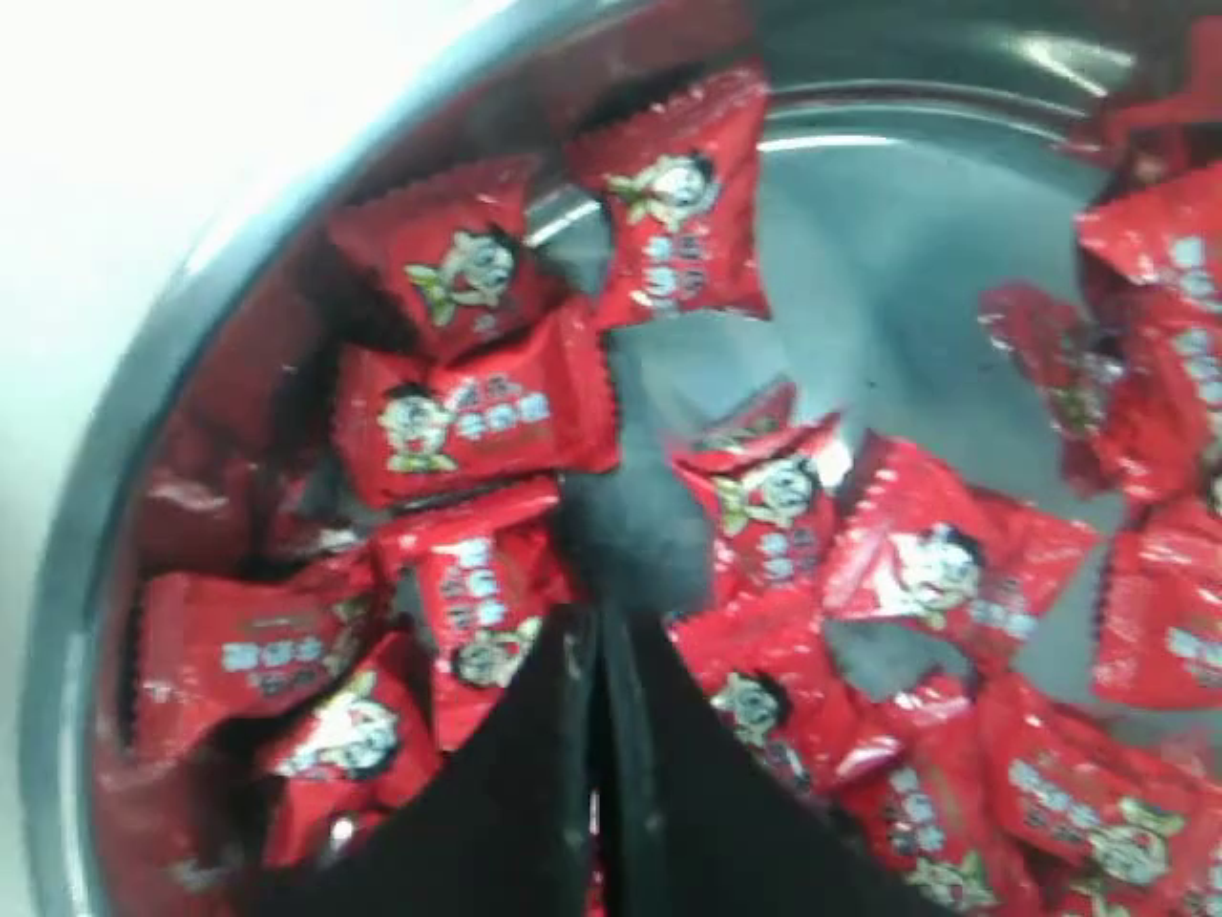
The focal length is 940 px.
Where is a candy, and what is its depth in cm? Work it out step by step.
Position in the image: (673, 172)
Endpoints: (665, 102), (680, 311)
Size in the image = sqrt((680 - 665)**2 + (311 - 102)**2) = 210 px
True size ~ 3.0 cm
Depth = focal length * true size / size in the image = 940 * 3.0 / 210 = 13.4 cm
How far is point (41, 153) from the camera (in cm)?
15.3
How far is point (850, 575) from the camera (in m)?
0.15
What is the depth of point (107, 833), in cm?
13.0
